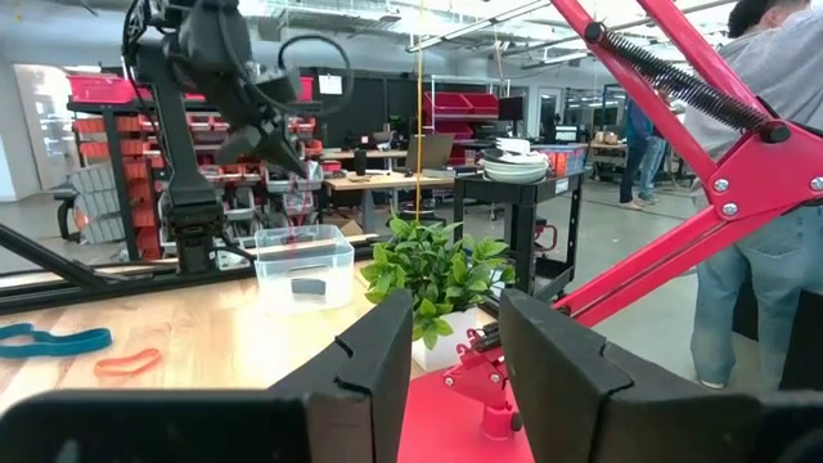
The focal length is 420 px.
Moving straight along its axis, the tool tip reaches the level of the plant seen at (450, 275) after 10.2 in.
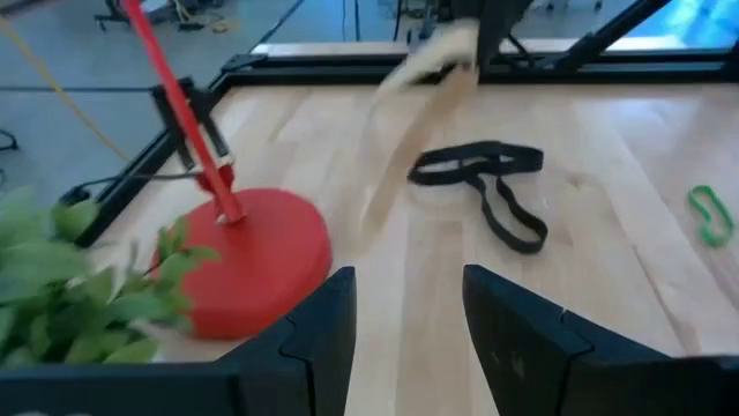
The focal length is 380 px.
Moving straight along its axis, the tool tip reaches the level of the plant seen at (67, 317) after 1.2 in.
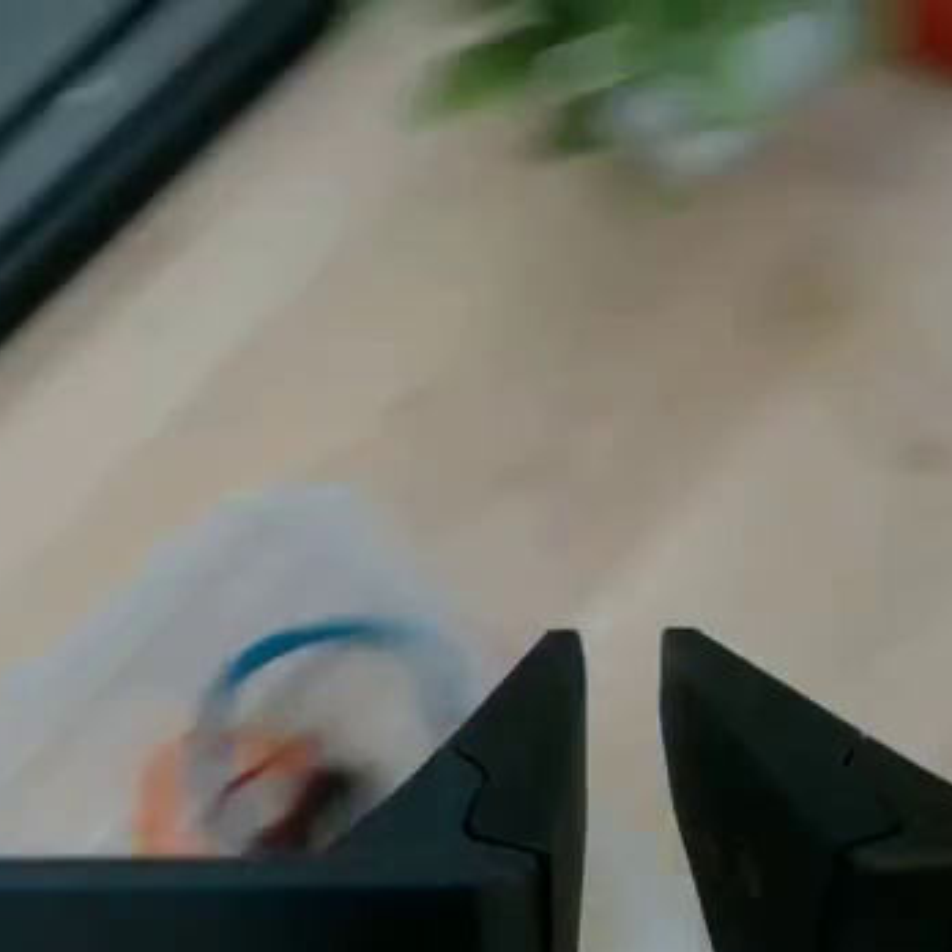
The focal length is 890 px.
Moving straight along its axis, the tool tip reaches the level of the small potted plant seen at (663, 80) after 4.3 in.
